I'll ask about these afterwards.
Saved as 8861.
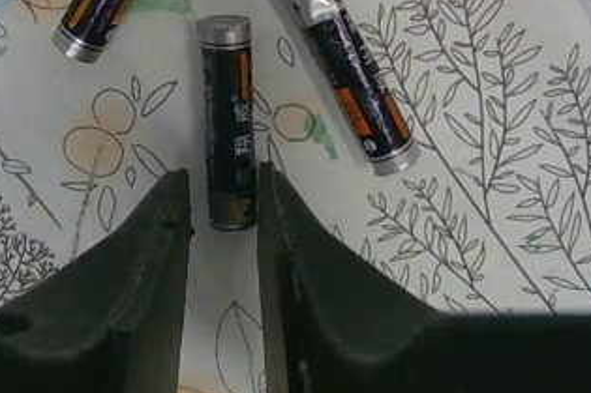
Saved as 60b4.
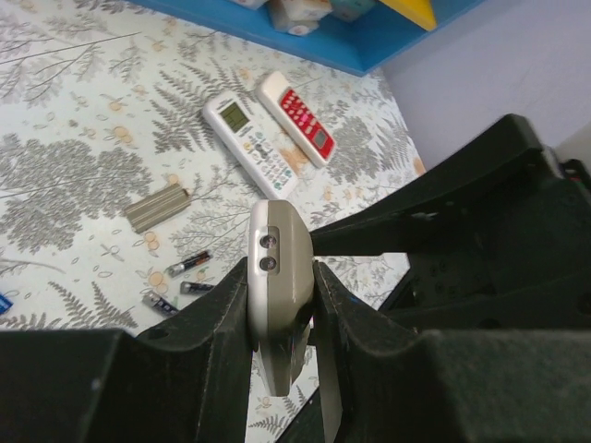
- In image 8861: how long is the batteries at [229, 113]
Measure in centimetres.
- At full length, the batteries at [229, 113] measures close to 4.4 centimeters.
